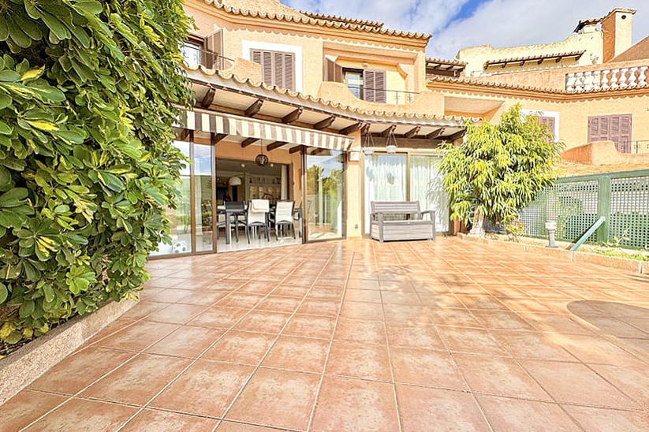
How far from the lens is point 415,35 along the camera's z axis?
10.9 meters

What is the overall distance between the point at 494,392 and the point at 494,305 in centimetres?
159

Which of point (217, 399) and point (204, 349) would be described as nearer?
point (217, 399)

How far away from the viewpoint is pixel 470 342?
2.23m

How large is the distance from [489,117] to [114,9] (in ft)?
50.6

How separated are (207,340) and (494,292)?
3.17 m

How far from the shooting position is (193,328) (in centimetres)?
249

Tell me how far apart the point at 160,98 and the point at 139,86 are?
598 millimetres

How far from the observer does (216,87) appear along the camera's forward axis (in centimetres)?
545

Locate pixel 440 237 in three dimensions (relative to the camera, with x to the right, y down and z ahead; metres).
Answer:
(3.58, 0.67, 8.92)

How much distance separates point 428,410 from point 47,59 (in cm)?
272

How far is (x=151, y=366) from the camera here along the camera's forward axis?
1.90 meters

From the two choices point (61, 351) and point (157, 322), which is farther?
point (157, 322)

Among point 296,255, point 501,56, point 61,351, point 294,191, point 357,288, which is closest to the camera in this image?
point 61,351

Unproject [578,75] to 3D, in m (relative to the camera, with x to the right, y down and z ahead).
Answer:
(12.13, -6.72, 13.81)

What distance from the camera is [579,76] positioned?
1380cm

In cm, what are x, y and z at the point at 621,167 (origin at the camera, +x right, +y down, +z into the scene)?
(930, -152, 905)

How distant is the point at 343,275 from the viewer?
4.36 m

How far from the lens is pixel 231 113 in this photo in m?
6.55

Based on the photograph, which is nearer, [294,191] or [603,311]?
[603,311]

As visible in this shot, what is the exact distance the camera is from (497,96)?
12.7m

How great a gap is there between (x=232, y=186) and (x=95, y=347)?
1388 centimetres

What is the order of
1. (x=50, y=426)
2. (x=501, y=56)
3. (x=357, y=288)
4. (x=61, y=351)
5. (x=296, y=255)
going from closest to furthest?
(x=50, y=426) < (x=61, y=351) < (x=357, y=288) < (x=296, y=255) < (x=501, y=56)
